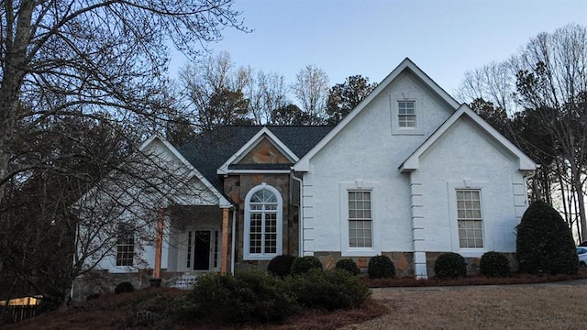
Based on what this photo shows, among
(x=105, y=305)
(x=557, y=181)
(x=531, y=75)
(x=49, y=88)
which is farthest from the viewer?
(x=557, y=181)

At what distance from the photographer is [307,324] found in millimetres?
8297

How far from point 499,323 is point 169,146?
12116mm

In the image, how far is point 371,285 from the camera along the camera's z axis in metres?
13.9

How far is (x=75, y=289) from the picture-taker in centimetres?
1686

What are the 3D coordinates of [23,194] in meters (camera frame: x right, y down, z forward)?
(-6.76, 0.75, 12.34)

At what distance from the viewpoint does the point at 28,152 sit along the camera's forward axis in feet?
25.6

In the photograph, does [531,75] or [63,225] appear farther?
[531,75]

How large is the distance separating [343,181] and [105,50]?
394 inches

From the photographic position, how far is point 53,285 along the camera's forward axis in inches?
545

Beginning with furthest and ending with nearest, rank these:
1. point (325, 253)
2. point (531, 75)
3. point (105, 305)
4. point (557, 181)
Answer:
point (557, 181) → point (531, 75) → point (325, 253) → point (105, 305)

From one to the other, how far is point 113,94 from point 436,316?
637 centimetres

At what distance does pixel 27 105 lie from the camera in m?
8.52

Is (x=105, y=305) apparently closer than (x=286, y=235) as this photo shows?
Yes

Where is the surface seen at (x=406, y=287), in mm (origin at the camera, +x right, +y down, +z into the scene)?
(3165, 3421, 13781)

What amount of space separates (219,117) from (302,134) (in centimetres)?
1291

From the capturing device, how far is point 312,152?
16.2 metres

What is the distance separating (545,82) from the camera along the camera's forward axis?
28.7m

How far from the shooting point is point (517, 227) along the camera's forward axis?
597 inches

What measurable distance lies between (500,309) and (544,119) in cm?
2401

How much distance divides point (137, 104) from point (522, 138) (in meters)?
28.6

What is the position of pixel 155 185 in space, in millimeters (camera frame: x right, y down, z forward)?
(-2155, 322, 7699)

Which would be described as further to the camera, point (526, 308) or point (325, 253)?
point (325, 253)
